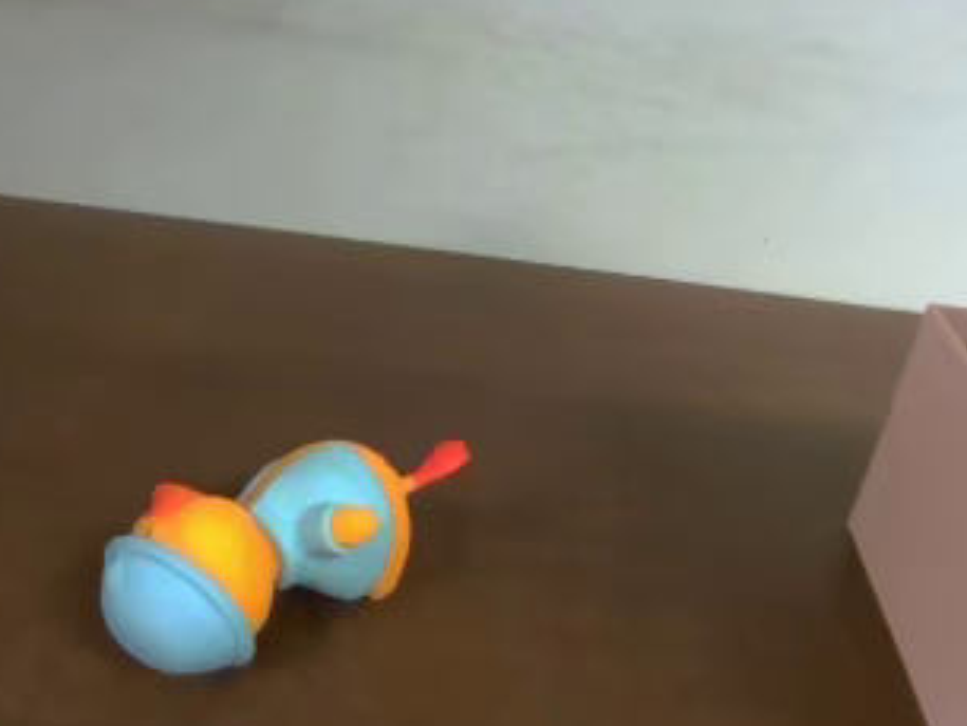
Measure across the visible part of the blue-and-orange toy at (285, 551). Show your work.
True size: about 9.9 cm
Opposite edges: (103, 600), (410, 518)
Apparent size = sqrt((410 - 103)^2 + (600 - 518)^2) = 318 px
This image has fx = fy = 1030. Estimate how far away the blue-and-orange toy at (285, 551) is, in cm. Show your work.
Depth = focal length * true size / apparent size = 1030 * 9.9 / 318 = 32.1 cm
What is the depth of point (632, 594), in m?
0.376
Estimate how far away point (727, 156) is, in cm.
59.4
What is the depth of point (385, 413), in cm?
46.3
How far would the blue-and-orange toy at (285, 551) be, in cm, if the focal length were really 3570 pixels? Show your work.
Depth = focal length * true size / apparent size = 3570 * 9.9 / 318 = 111.1 cm
